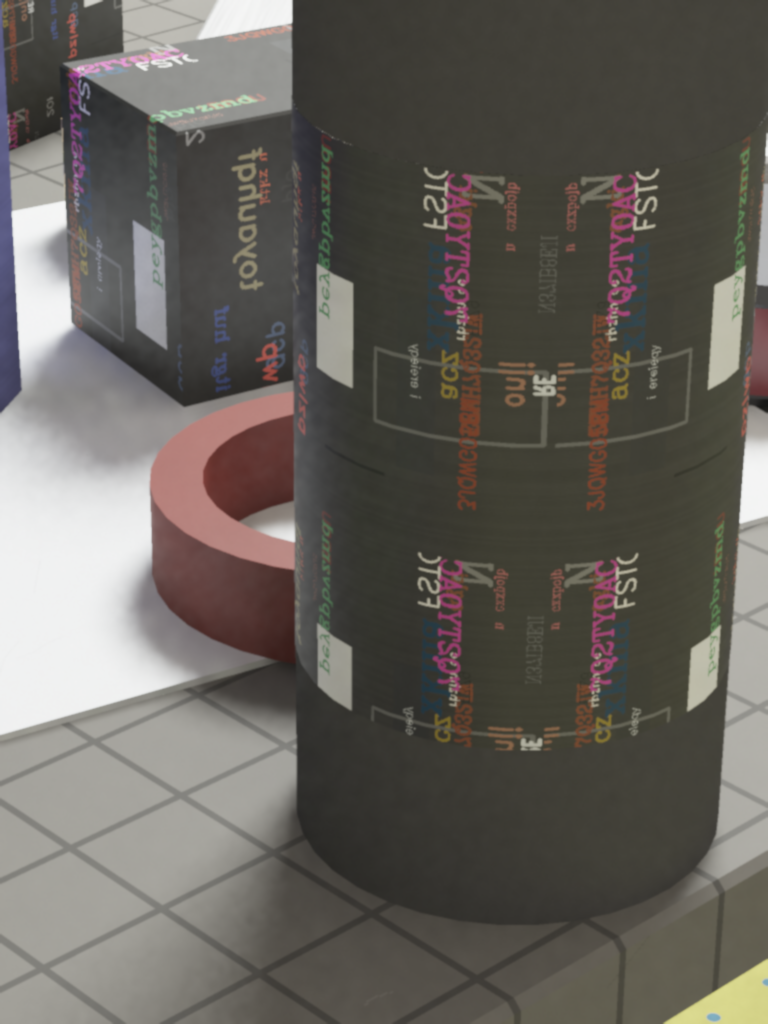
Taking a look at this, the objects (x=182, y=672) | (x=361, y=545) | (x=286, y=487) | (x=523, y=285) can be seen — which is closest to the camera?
(x=523, y=285)

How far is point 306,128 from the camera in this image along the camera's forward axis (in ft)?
1.711

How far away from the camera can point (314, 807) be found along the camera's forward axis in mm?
584

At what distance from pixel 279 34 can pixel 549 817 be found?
0.328 metres

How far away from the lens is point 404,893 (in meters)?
0.570

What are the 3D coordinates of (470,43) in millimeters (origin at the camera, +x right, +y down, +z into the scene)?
(15, -79, 488)

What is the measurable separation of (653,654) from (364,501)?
62mm

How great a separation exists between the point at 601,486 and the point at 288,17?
1.841 ft

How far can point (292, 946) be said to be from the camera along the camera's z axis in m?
0.559

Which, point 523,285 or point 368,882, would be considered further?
point 368,882

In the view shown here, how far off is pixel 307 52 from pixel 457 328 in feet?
0.184

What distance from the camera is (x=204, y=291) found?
76.4 centimetres

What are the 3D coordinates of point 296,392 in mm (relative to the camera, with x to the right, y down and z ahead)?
(-17, -23, 554)

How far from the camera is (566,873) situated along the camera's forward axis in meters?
0.562

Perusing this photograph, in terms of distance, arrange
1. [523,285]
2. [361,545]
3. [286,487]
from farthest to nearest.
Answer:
[286,487] → [361,545] → [523,285]

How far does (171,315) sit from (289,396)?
0.058m

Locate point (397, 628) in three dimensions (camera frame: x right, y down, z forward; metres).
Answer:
(0.003, 0.022, 0.544)

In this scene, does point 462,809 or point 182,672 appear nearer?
point 462,809

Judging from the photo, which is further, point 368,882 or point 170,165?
point 170,165

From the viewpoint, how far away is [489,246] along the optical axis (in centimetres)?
50.3

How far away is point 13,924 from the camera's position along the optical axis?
0.565m

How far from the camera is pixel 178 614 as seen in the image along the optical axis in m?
0.672

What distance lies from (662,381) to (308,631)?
93 mm
